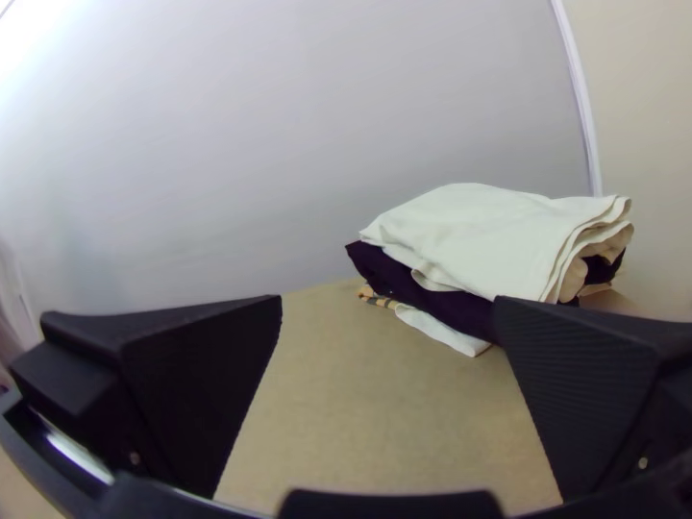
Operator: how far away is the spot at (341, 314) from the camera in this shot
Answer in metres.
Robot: 0.457 m.
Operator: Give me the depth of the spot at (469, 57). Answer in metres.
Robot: 0.525 m.
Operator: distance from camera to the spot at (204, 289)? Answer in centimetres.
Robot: 69.9 cm.
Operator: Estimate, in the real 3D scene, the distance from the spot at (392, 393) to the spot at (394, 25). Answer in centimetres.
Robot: 61.3 cm.
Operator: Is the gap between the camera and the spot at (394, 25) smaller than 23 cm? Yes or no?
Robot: No.
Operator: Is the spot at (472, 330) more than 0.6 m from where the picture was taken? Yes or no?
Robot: No.
